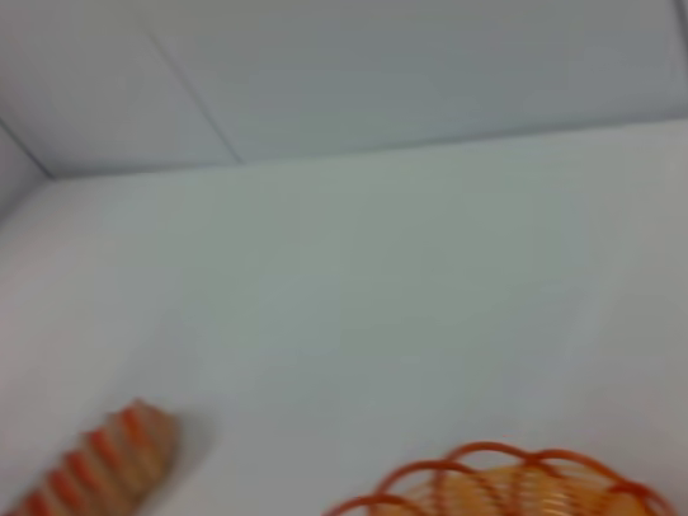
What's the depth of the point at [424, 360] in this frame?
0.433 metres
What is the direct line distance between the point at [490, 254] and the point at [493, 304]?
0.043 metres
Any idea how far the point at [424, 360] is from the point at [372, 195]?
0.188 metres
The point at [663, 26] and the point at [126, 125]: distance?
0.558 metres
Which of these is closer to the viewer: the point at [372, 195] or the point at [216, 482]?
the point at [216, 482]
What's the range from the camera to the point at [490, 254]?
0.468 metres
